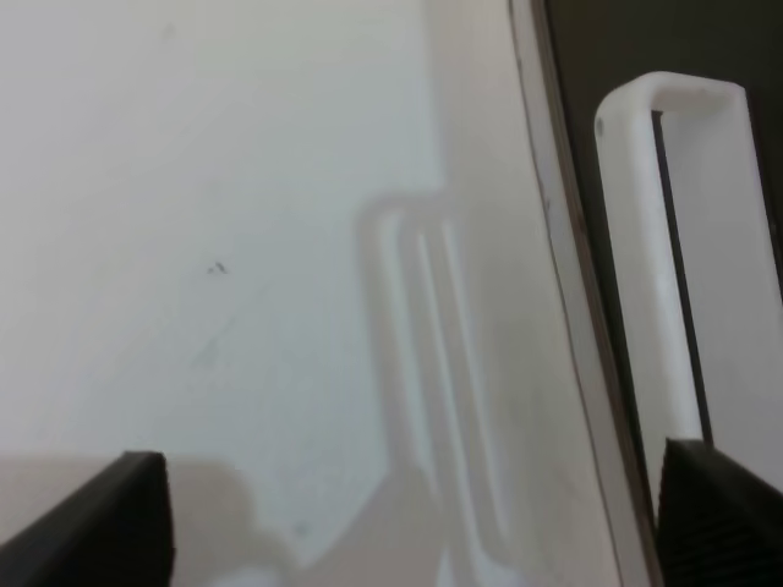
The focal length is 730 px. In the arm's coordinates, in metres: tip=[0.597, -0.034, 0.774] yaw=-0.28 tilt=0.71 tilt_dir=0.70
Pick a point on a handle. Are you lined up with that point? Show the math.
Handle: pixel (662, 246)
Spot straight below the gripper: (321, 474)
Offset right in the picture: about 0.039 m
Offset up in the picture: about 0.040 m
Picture right, in the arm's axes = (cos(yaw), sin(yaw)) = (cos(-0.28), sin(-0.28)) = (0.961, -0.276)
Picture up, in the arm's axes = (-sin(yaw), cos(yaw)) = (0.276, 0.961)
Move = offset right * picture right + offset up * picture up = 0.039 * (0.961, -0.276) + 0.040 * (0.276, 0.961) = (0.049, 0.028) m
Goal = tip + move = (0.597, -0.034) + (0.049, 0.028) = (0.646, -0.006) m
Distance to move = sqrt(0.049^2 + 0.028^2) = 0.056 m
Lined up (within 0.02 m)? 0.056 >= 0.02, so no
